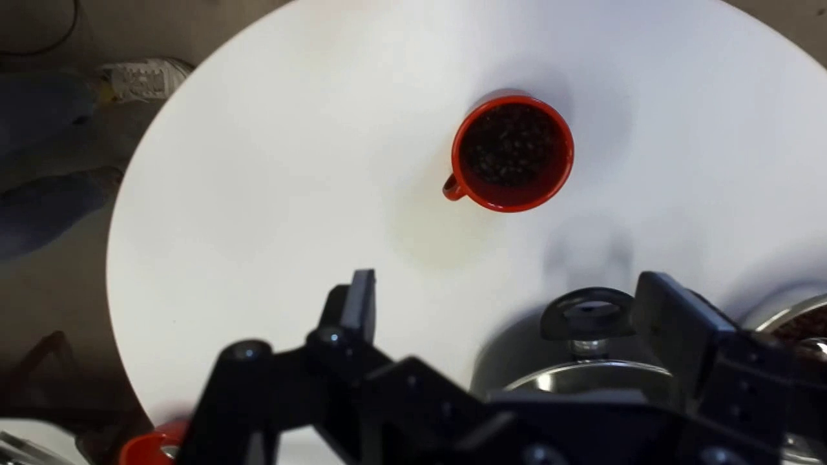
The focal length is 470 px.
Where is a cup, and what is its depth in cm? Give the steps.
Pixel: (506, 199)
Opposite edges: (499, 211), (527, 94)
Span in the image = √((527 − 499)² + (211 − 94)²) = 120 px
Actual span ≈ 9.1 cm
Distance from the camera = focal length × actual span ÷ span in the image = 470 × 9.1 ÷ 120 = 35.6 cm
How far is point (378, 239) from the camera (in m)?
0.51
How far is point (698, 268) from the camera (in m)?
0.48
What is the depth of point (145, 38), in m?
1.12
